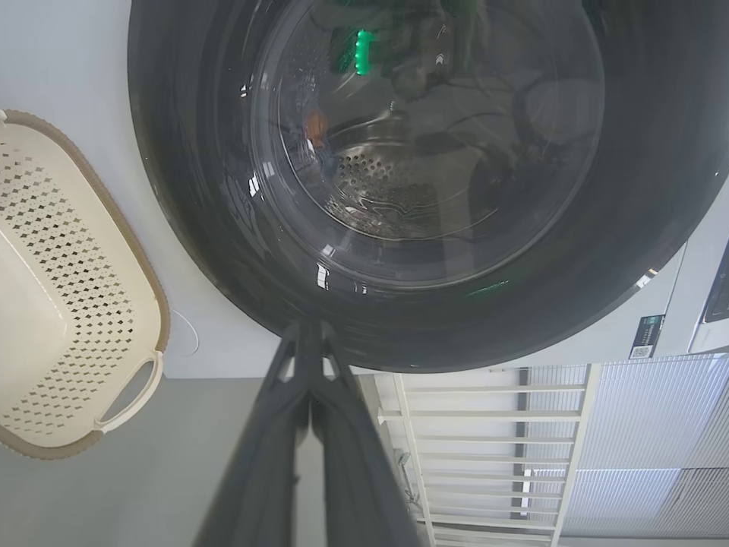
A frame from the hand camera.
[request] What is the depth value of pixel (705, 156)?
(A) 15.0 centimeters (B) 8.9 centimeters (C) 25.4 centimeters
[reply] (C)
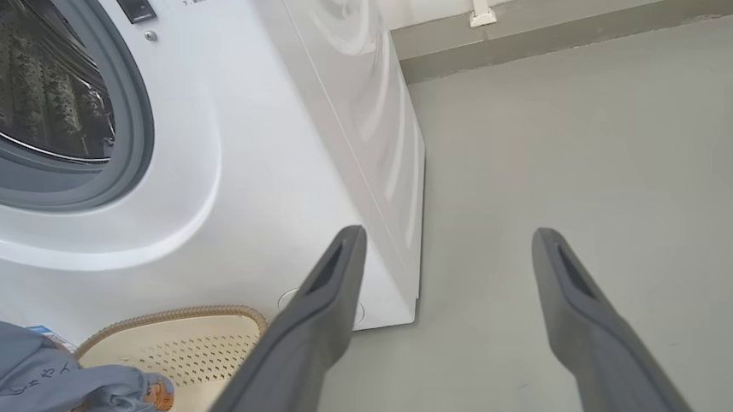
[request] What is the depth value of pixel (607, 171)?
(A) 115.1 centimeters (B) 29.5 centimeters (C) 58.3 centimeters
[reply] (C)
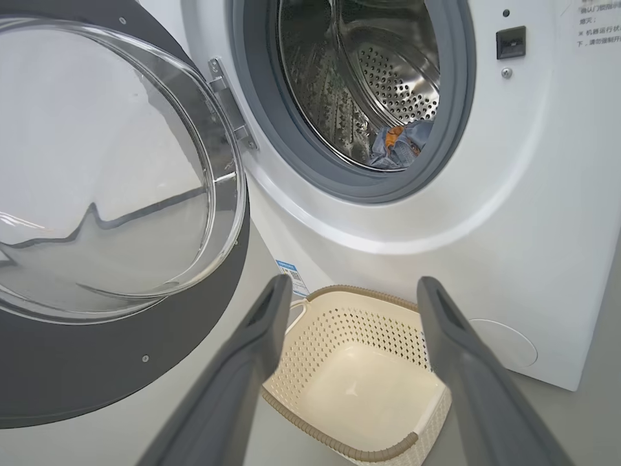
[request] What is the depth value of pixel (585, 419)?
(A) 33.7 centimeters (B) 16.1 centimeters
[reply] (A)
